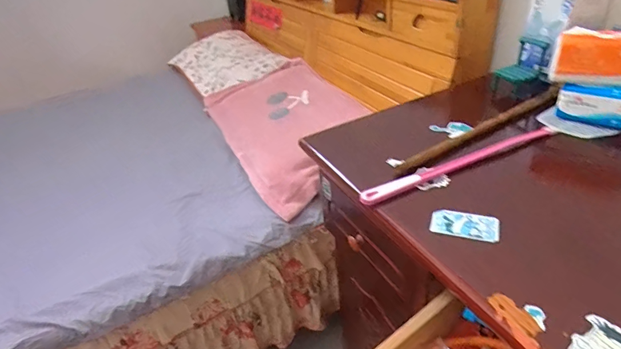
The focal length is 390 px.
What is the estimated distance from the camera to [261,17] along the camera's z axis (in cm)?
210.1

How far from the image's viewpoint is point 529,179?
2.557ft

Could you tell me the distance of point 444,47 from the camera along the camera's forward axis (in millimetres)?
1009

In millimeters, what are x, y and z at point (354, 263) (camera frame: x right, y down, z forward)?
(124, 252, 1113)

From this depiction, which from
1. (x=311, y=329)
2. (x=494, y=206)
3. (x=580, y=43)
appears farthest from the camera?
(x=311, y=329)

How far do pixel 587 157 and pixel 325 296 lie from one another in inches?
28.42

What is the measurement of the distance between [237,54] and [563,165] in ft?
4.879

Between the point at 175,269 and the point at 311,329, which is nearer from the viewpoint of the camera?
the point at 175,269

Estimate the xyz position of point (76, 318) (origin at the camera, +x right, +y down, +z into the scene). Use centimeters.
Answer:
(-49.4, 30.5, 83.0)

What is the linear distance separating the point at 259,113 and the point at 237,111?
0.123 metres

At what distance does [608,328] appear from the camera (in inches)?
14.62

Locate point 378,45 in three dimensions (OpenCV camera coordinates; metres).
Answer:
(0.233, -0.440, 1.338)

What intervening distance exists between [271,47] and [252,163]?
47.73 inches

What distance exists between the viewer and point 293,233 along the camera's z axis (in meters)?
0.985

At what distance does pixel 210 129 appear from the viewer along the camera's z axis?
1.392 meters

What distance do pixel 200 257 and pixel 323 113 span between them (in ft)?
1.876

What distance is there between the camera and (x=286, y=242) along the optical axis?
0.975 meters

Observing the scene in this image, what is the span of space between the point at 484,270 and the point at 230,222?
0.611 metres

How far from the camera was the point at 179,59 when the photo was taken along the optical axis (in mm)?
2113

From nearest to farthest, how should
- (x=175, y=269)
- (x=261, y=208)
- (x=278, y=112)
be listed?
(x=175, y=269), (x=261, y=208), (x=278, y=112)

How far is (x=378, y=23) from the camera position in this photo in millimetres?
1286

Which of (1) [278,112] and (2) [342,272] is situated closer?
(2) [342,272]

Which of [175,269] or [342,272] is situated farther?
[342,272]
